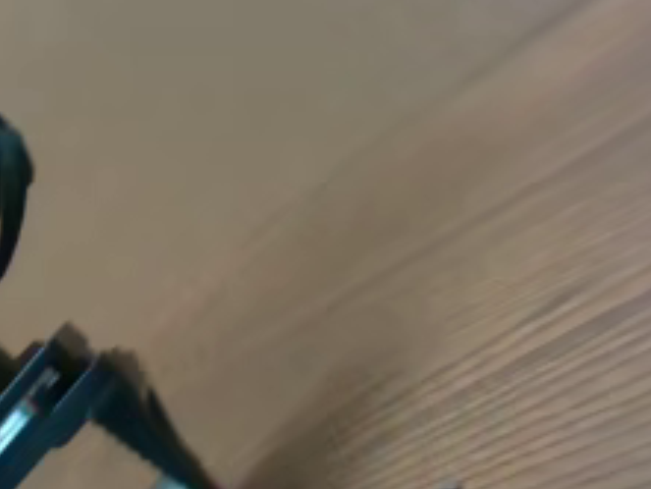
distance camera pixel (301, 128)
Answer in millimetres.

729 mm, roughly.

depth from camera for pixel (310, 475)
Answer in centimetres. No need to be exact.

About 48 cm.

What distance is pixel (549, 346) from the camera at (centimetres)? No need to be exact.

42 cm.

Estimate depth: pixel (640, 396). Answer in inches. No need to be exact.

It's about 14 in away.

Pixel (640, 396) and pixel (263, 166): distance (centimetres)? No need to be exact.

I'd say 45 cm.

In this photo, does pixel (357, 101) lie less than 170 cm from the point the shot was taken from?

Yes

